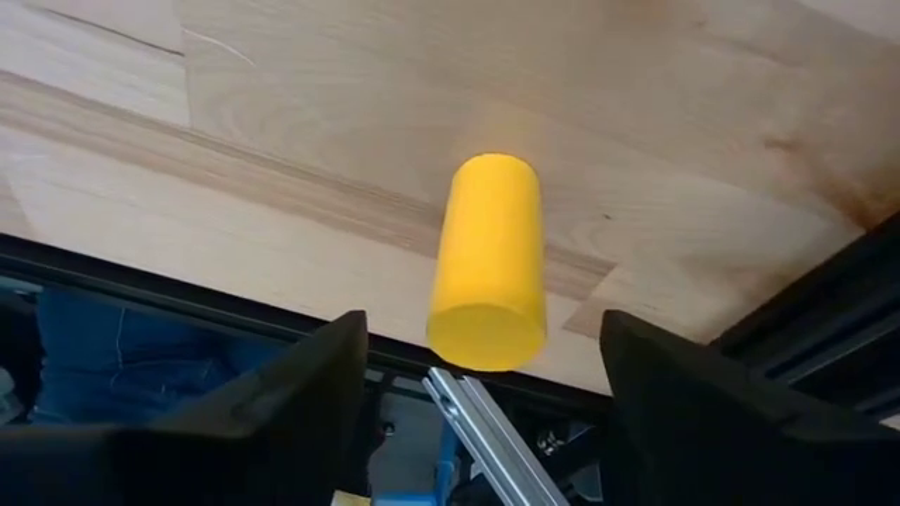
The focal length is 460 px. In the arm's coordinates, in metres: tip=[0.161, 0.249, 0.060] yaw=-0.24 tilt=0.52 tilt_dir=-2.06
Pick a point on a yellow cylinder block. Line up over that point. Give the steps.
Yellow cylinder block: at (488, 263)
Where the gripper would land: (493, 331)
Offset right in the image ≈ -0.003 m
Offset up in the image ≈ 0.013 m
Image right, in the arm's axes = (cos(yaw), sin(yaw)) = (cos(-0.24), sin(-0.24)) = (0.971, -0.238)
Image up, in the arm's axes = (-sin(yaw), cos(yaw)) = (0.238, 0.971)
Move = offset right · image right + offset up · image up = -0.003 · (0.971, -0.238) + 0.013 · (0.238, 0.971) = (0.000, 0.013) m
Target = tip + move = (0.161, 0.249) + (0.000, 0.013) = (0.161, 0.262) m
Distance to move = √(0.000² + 0.013²) = 0.013 m
Already lined up (within 0.02 m)? 0.013 < 0.02, so yes
